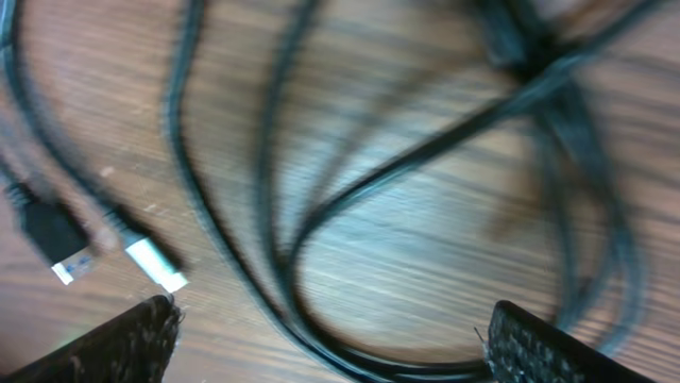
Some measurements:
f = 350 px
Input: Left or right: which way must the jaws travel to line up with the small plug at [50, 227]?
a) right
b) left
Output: b)
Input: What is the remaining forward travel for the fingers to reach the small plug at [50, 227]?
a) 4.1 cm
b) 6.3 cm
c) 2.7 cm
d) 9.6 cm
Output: b)
